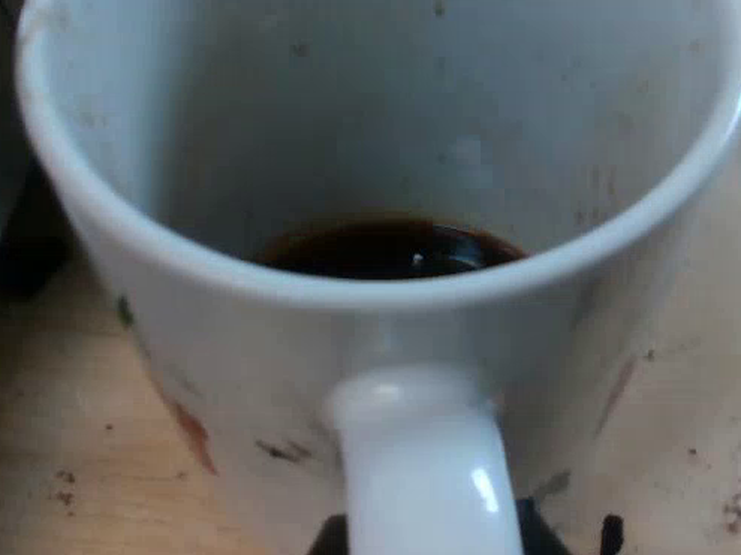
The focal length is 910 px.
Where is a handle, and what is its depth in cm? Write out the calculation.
Position in the image: (430, 534)
Endpoints: (348, 551), (519, 535)
Size in pixels = sqrt((519 - 348)^2 + (551 - 535)^2) = 172 px
Physical size ≈ 1.7 cm
Depth = focal length * physical size / size in pixels = 910 * 1.7 / 172 = 9.0 cm
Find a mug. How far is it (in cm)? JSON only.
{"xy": [377, 162], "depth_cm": 17.4}
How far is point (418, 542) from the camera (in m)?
0.086
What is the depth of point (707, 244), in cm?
20.9
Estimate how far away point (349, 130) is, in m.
0.167
